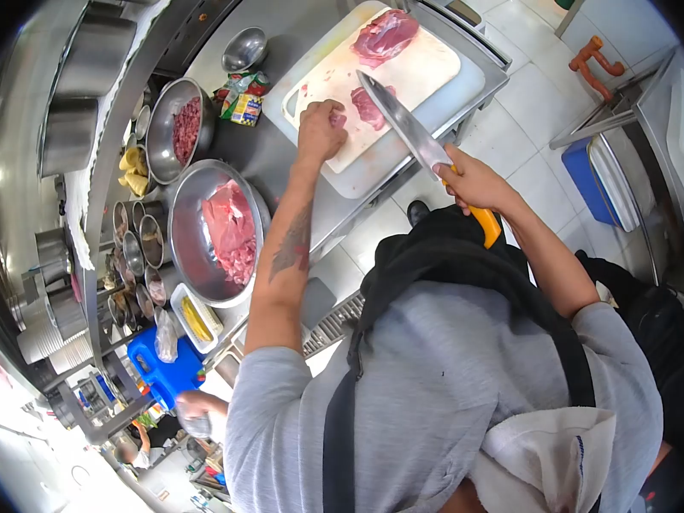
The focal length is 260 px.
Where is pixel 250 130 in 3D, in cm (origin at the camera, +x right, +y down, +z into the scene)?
(-24.0, -33.2, 60.0)

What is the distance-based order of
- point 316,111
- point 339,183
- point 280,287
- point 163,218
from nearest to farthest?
point 280,287, point 316,111, point 339,183, point 163,218

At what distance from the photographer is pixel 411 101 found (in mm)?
420

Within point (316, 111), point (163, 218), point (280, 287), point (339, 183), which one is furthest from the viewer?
point (163, 218)

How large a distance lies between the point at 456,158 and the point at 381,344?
11.31 inches

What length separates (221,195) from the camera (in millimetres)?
573

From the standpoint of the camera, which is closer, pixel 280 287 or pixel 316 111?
pixel 280 287

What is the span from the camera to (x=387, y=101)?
38.6 cm

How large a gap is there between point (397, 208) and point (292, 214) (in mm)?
1030

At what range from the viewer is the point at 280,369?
0.885ft

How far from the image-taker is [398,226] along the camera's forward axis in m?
1.36

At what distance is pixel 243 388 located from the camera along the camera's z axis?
248 mm

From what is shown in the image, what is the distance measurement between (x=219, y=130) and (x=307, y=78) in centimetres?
31.6

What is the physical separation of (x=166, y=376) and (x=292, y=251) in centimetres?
84.7

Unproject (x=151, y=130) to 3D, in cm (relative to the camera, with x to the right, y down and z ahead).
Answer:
(-63.2, -42.3, 62.2)

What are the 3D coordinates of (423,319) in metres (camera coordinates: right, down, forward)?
(0.083, 0.064, 0.251)

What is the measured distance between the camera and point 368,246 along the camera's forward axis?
1.43 m

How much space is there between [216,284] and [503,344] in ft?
2.40

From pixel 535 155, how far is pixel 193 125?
1.56 metres

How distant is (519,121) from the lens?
3.389ft

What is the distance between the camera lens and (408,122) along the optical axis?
38.3 centimetres
